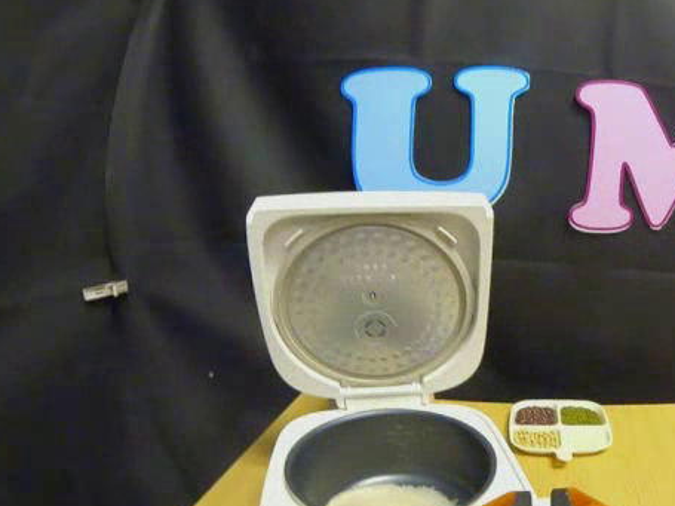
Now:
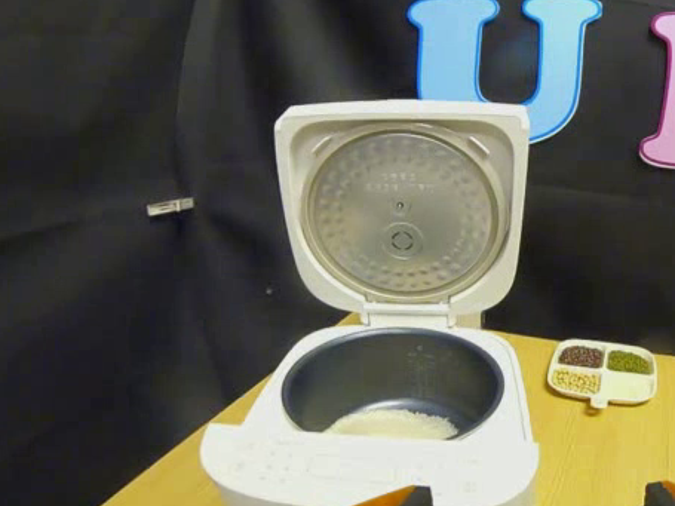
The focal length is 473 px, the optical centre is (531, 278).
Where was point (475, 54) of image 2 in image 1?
[409, 129]
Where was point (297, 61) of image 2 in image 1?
[229, 133]
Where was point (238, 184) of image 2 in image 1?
[172, 266]
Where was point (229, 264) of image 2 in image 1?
[169, 346]
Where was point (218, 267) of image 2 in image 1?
[160, 353]
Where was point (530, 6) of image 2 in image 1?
[461, 80]
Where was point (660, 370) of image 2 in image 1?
[611, 419]
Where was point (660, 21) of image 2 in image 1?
[584, 90]
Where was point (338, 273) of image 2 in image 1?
[313, 362]
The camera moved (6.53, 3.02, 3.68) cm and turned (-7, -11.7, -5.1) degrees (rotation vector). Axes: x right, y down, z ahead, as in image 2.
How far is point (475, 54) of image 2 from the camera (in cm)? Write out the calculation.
Match in image 1: (409, 129)
Lens distortion: too large to triangulate
Depth by eye ≈ 71.3 cm
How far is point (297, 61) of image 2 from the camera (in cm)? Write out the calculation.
Match in image 1: (229, 133)
Lens distortion: too large to triangulate
Depth by eye ≈ 72.3 cm
